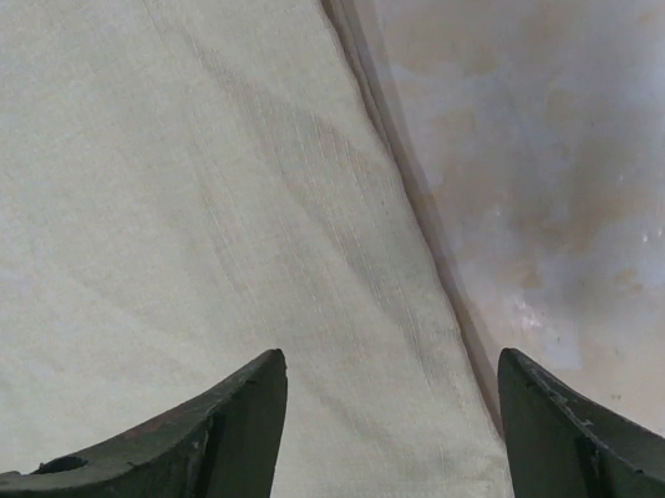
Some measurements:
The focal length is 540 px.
(1) my fingertips and the napkin @ [152, 219]: how far apart in inches?
Solution: About 4.6 inches.
